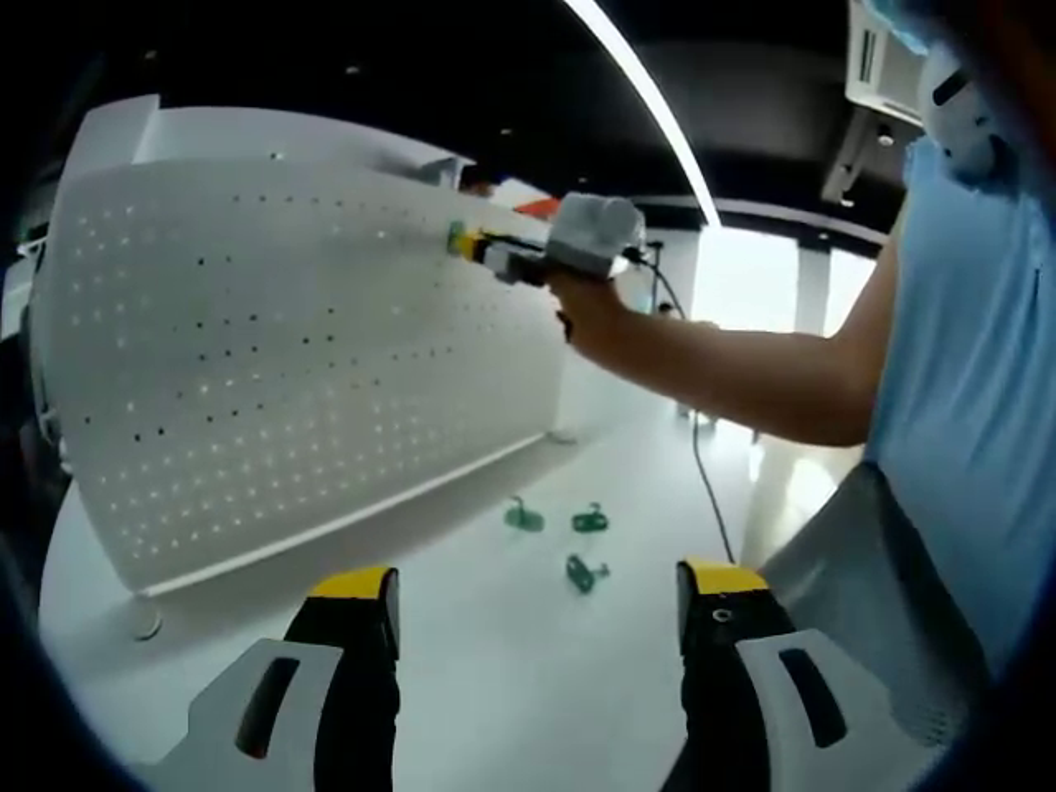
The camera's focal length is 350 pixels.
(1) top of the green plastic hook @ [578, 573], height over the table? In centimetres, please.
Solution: roughly 1.5 cm
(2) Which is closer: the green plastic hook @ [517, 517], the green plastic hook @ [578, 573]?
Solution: the green plastic hook @ [578, 573]
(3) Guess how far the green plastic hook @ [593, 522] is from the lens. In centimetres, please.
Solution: roughly 38.9 cm
